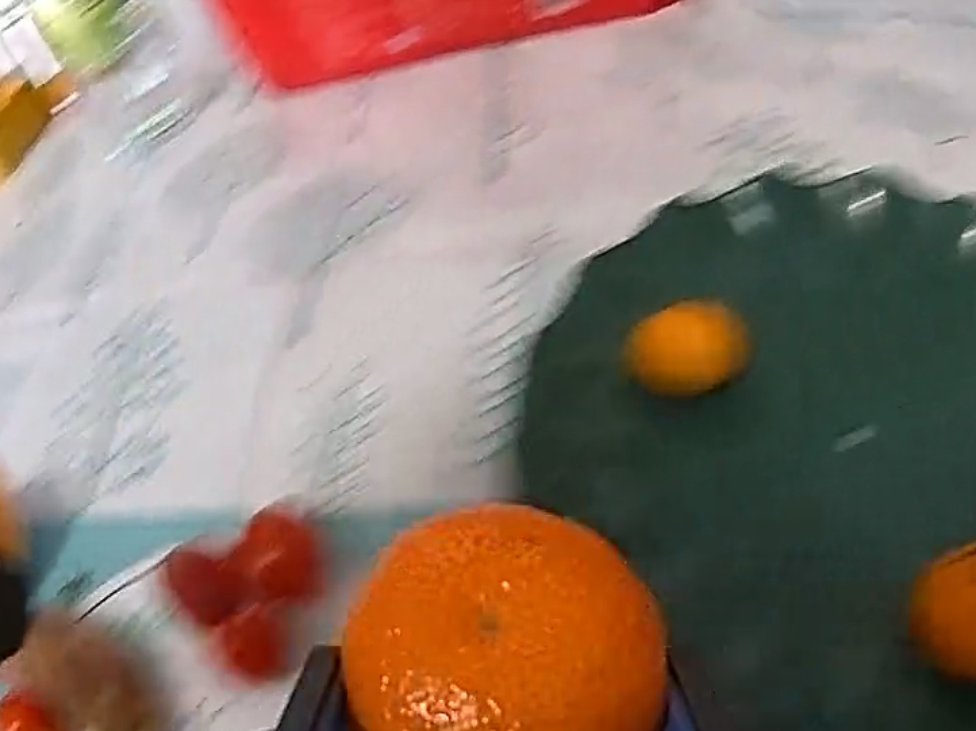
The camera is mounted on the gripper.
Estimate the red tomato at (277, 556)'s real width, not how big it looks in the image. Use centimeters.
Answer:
3.5 centimeters
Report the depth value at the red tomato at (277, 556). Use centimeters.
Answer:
28.0 centimeters
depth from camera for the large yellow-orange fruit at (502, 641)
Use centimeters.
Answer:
10.1 centimeters
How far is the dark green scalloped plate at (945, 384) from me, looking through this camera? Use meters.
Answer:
0.270 meters
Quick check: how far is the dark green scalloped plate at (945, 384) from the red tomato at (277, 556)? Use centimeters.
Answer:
24.8 centimeters
